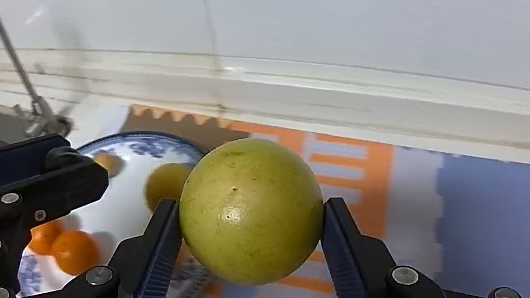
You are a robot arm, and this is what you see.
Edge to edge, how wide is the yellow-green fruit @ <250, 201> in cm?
roughly 4.6 cm
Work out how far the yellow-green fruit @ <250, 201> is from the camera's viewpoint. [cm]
roughly 10.1 cm
